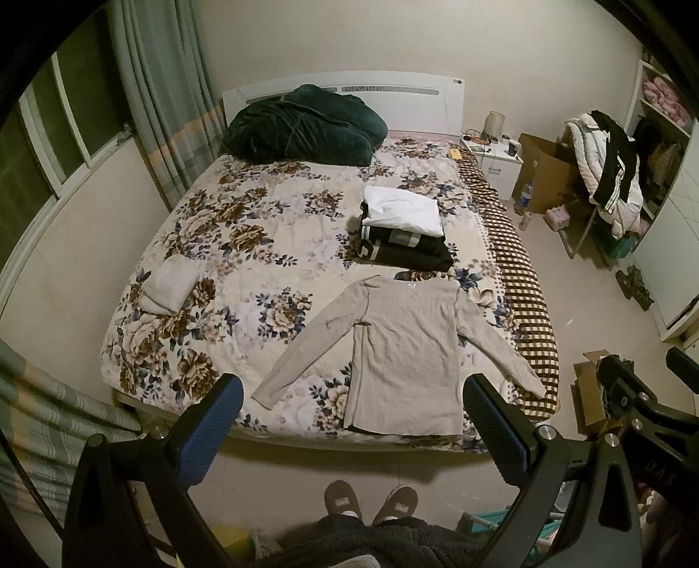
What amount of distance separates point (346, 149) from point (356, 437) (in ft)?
4.038

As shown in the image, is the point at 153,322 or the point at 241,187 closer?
the point at 153,322

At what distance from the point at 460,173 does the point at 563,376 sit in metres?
1.183

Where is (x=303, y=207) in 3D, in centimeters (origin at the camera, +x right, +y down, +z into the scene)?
(-19.1, -36.2, 103.7)

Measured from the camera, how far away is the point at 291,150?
3.958ft

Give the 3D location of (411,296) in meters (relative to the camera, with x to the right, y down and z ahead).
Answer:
(0.176, -0.002, 0.771)

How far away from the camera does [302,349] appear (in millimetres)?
704

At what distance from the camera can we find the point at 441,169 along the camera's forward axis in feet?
3.942

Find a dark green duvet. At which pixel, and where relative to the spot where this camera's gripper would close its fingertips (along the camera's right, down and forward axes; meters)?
(301, 127), offset (-0.251, -0.896, 1.024)

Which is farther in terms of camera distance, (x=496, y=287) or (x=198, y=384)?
(x=496, y=287)

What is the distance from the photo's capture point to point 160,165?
108.0 centimetres

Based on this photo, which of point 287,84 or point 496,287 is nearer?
point 496,287

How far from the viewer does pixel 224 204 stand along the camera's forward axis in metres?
1.089

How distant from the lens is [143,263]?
90.1cm

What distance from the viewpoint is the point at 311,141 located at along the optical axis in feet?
3.886

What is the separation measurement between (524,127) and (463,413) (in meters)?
2.076

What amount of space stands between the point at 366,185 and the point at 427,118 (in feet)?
2.957

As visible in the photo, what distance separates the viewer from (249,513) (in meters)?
0.757

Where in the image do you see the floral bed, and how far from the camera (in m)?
(244, 244), 0.934 m
